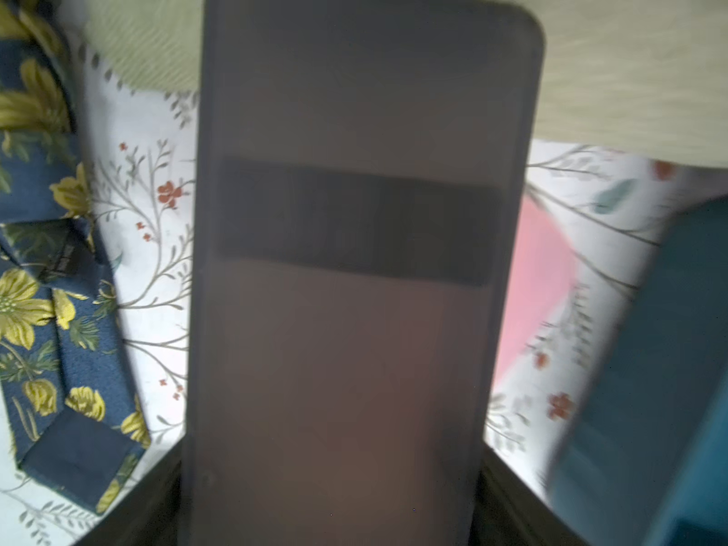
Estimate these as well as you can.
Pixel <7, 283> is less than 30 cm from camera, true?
yep

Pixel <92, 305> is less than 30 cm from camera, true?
yep

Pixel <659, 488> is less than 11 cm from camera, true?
nope

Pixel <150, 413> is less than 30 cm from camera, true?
yep

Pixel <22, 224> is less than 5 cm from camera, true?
nope

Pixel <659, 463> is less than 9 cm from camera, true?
nope

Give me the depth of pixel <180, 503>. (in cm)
approx. 7.2 cm

